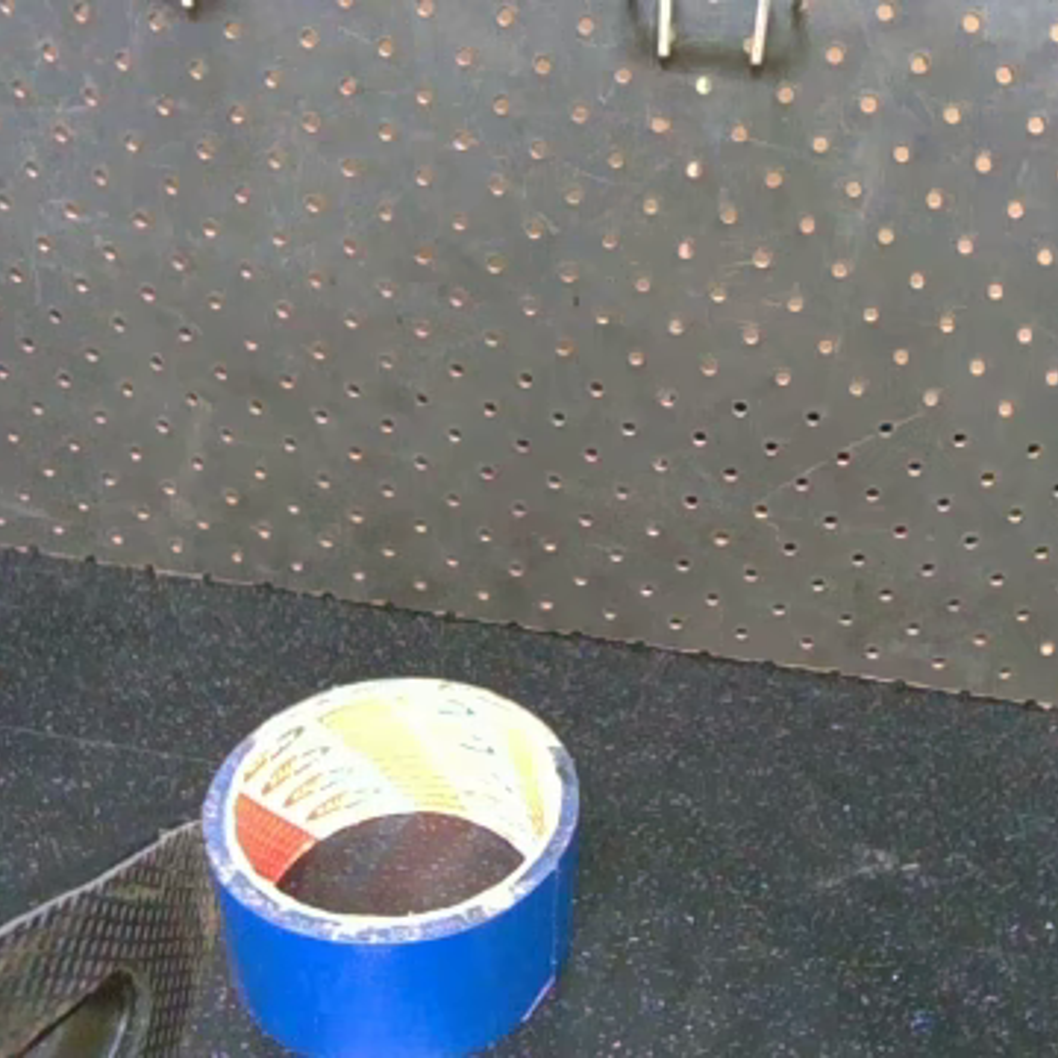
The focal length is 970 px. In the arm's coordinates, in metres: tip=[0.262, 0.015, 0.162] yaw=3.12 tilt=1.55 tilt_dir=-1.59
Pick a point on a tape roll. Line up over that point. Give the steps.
Tape roll: at (421, 983)
Going straight down, the gripper lands: below the image
Gap right in the image ~ -0.044 m
Gap up in the image ~ 0.065 m
Image right, in the arm's axes = (cos(yaw), sin(yaw)) = (cos(3.12), sin(3.12)) = (-1.000, 0.022)
Image up, in the arm's axes = (-sin(yaw), cos(yaw)) = (-0.022, -1.000)
Move = gap right * image right + gap up * image up = -0.044 * (-1.000, 0.022) + 0.065 * (-0.022, -1.000) = (0.043, -0.066) m
Goal = tip + move = (0.262, 0.015) + (0.043, -0.066) = (0.305, -0.051) m
Distance to move = sqrt(0.043**2 + (-0.066)**2) = 0.079 m
Lined up already (within 0.02 m)? 0.079 >= 0.02, so no
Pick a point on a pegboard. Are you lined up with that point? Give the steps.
Pegboard: at (997, 351)
Going straight down, the gripper lands: below the image
Gap right in the image ~ 0.106 m
Gap up in the image ~ 0.238 m
Image right, in the arm's axes = (cos(yaw), sin(yaw)) = (cos(3.12), sin(3.12)) = (-1.000, 0.022)
Image up, in the arm's axes = (-sin(yaw), cos(yaw)) = (-0.022, -1.000)
Move = gap right * image right + gap up * image up = 0.106 * (-1.000, 0.022) + 0.238 * (-0.022, -1.000) = (-0.111, -0.236) m
Goal = tip + move = (0.262, 0.015) + (-0.111, -0.236) = (0.151, -0.221) m
Distance to move = sqrt((-0.111)**2 + (-0.236)**2) = 0.261 m
Lined up (within 0.02 m)? 0.261 >= 0.02, so no
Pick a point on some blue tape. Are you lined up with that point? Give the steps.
Blue tape: at (362, 985)
Going straight down, the gripper lands: below the image
Gap right in the image ~ -0.056 m
Gap up in the image ~ 0.062 m
Image right, in the arm's axes = (cos(yaw), sin(yaw)) = (cos(3.12), sin(3.12)) = (-1.000, 0.022)
Image up, in the arm's axes = (-sin(yaw), cos(yaw)) = (-0.022, -1.000)
Move = gap right * image right + gap up * image up = -0.056 * (-1.000, 0.022) + 0.062 * (-0.022, -1.000) = (0.055, -0.063) m
Goal = tip + move = (0.262, 0.015) + (0.055, -0.063) = (0.317, -0.048) m
Distance to move = sqrt(0.055**2 + (-0.063)**2) = 0.084 m
Lined up (within 0.02 m)? 0.084 >= 0.02, so no
